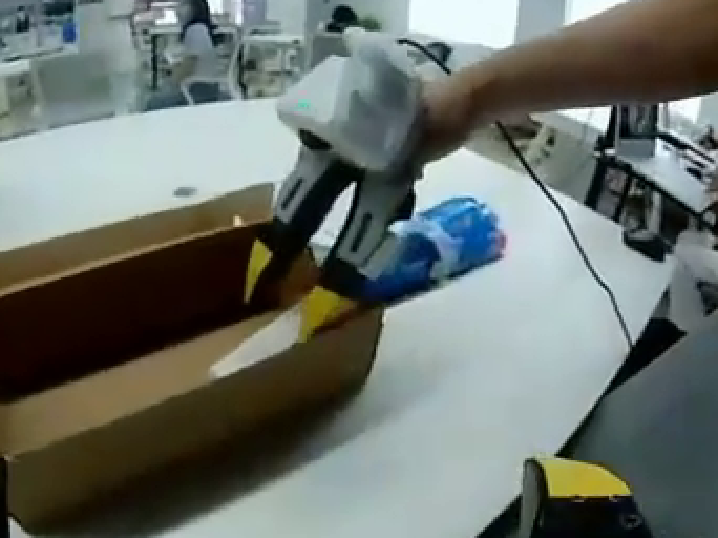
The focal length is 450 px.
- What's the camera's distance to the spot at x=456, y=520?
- 0.274 metres
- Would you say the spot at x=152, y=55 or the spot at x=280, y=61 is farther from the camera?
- The spot at x=280, y=61
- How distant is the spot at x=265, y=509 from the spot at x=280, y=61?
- 5.074 metres
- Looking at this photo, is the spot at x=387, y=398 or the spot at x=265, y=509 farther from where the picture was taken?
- The spot at x=387, y=398
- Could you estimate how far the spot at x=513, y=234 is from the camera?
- 0.674 metres
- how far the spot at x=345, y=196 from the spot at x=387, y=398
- 0.389 metres
